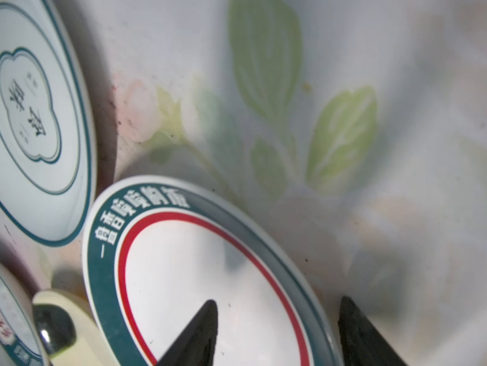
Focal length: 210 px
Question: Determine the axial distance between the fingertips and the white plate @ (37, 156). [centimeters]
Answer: 9.7 centimeters

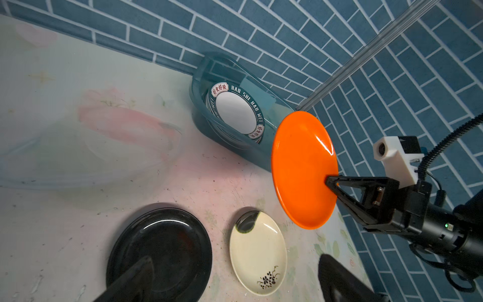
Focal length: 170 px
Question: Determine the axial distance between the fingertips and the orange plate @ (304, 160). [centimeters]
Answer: 16.2 centimeters

